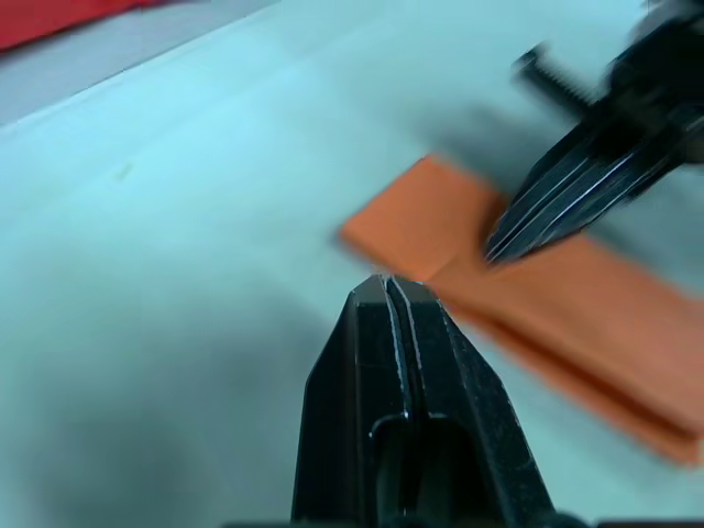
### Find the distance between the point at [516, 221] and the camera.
0.153 metres.

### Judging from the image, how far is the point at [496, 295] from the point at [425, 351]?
0.089 metres.

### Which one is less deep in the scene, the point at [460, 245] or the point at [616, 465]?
The point at [616, 465].

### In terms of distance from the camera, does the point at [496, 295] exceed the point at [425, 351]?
Yes.

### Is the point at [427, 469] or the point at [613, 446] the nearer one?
The point at [427, 469].

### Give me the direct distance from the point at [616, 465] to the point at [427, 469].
0.100 metres.

